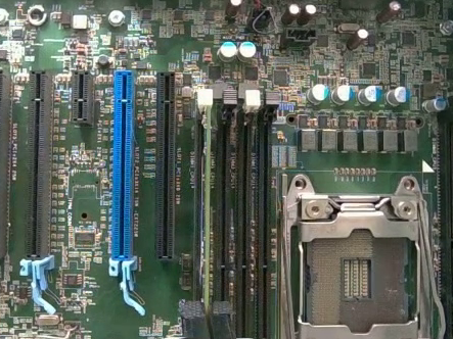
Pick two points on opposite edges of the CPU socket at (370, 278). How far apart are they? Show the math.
Real size ≈ 7.9 cm
Opposite edges: (280, 278), (433, 278)
Size in pixels = 433 - 280 = 153 px
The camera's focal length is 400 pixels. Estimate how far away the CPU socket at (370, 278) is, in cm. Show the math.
Depth = focal length × real size / size in pixels = 400 × 7.9 / 153 = 20.7 cm
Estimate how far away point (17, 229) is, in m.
0.20
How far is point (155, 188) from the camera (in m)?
0.20
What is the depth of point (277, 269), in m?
0.20
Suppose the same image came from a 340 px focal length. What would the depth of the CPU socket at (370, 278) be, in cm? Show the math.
Depth = focal length × real size / size in pixels = 340 × 7.9 / 153 = 17.6 cm
